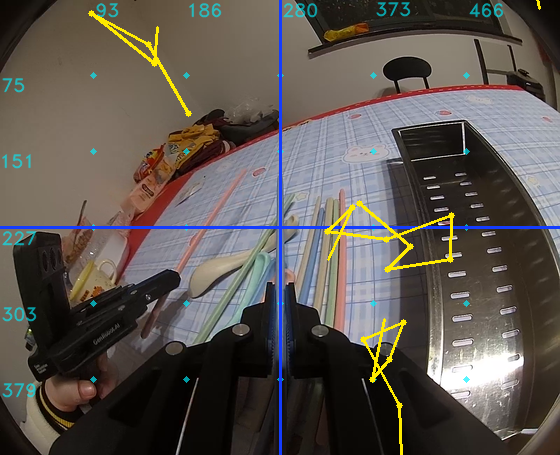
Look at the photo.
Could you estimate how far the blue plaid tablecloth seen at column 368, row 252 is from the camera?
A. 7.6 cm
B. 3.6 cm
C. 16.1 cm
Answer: C. 16.1 cm
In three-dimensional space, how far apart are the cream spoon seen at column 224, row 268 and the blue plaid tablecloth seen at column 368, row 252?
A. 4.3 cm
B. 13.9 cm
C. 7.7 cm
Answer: B. 13.9 cm
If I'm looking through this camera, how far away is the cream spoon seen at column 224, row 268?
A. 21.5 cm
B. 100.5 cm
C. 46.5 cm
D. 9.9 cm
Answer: A. 21.5 cm
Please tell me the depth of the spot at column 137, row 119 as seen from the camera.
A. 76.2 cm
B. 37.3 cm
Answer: A. 76.2 cm
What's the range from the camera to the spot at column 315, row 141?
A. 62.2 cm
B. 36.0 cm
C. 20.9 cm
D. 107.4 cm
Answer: B. 36.0 cm
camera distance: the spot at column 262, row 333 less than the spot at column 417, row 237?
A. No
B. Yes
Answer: B. Yes
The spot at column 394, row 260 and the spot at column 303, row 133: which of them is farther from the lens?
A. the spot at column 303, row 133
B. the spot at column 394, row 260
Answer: A. the spot at column 303, row 133
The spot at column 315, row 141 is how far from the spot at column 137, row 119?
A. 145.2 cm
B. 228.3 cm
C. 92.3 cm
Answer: C. 92.3 cm
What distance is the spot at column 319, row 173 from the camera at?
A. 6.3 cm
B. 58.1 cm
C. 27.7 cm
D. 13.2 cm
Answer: C. 27.7 cm
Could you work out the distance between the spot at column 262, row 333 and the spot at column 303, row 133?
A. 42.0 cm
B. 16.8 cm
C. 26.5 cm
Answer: A. 42.0 cm
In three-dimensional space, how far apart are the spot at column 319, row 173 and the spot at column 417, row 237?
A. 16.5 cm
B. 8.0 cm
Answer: A. 16.5 cm
